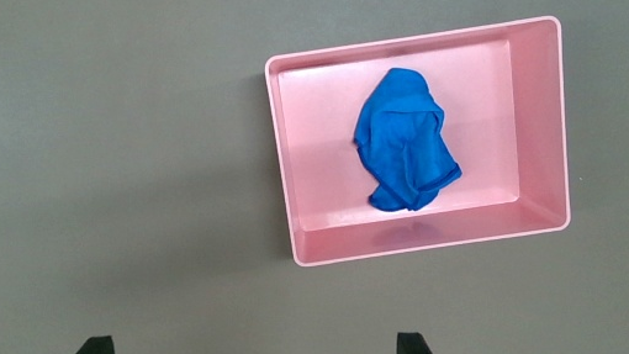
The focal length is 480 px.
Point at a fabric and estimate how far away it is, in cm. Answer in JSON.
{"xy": [403, 152], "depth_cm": 60.8}
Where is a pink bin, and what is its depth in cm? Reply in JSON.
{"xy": [495, 75], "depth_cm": 61.5}
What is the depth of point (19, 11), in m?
0.60
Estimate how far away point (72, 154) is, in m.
0.63
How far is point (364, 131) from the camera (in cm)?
61.3
